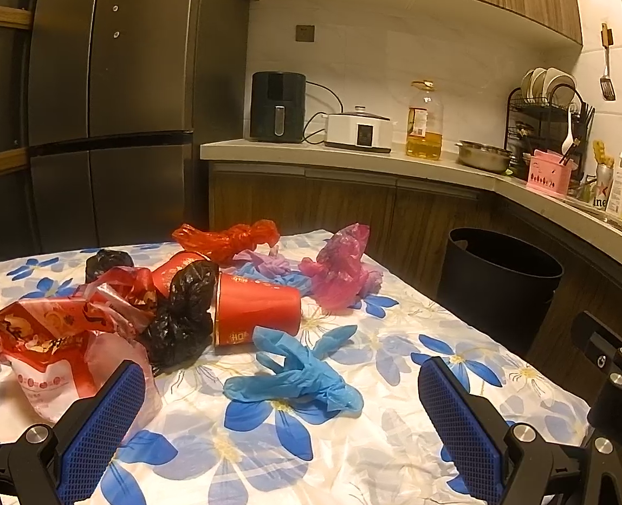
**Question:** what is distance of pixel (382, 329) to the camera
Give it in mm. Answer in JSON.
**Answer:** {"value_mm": 388}

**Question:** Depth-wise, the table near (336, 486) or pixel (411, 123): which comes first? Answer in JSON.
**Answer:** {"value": "table near (336, 486)"}

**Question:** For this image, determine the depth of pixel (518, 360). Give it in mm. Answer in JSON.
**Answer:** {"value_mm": 356}

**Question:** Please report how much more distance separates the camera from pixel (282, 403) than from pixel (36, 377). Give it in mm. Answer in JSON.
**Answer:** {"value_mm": 106}

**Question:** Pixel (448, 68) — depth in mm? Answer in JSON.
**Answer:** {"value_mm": 1366}

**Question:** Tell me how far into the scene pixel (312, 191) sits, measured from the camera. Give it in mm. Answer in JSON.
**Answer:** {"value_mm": 1066}

